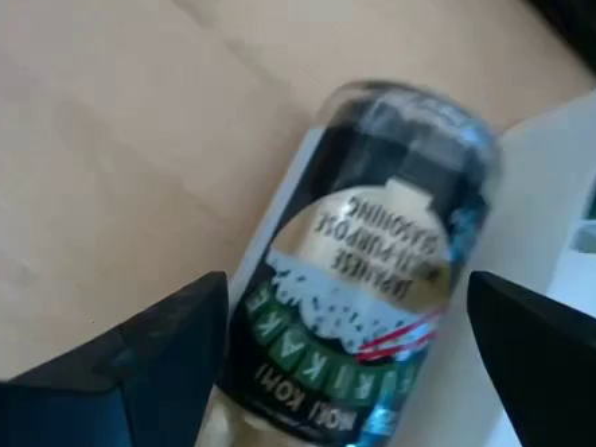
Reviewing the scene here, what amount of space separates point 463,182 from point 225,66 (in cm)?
8.9

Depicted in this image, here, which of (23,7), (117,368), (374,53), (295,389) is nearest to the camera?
(117,368)

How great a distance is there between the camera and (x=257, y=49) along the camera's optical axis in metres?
0.152

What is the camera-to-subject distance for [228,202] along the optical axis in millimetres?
151

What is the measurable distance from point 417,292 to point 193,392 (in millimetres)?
57

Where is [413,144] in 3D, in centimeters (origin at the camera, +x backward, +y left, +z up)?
(-10.8, -2.9, 2.0)

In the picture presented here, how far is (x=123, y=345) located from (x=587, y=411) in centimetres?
7.5

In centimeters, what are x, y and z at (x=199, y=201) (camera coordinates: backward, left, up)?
(-14.8, 3.3, 0.8)

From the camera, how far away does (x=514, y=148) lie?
0.512 feet

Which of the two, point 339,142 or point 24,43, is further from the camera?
point 24,43

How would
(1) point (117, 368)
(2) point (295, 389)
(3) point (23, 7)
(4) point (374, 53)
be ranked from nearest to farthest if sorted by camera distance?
(1) point (117, 368), (2) point (295, 389), (3) point (23, 7), (4) point (374, 53)

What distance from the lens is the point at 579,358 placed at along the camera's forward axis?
0.232 ft

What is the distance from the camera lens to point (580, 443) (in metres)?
0.072

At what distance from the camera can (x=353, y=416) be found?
0.104 metres

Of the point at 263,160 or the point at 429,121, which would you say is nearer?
the point at 429,121

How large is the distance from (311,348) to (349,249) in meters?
0.025

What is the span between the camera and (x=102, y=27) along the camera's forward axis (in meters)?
0.139

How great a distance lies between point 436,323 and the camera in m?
0.114

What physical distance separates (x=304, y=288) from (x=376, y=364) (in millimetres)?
25

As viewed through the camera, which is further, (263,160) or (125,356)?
(263,160)

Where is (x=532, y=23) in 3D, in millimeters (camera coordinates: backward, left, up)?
(-181, -99, 85)

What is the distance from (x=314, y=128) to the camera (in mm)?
122

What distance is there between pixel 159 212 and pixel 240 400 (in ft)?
0.225
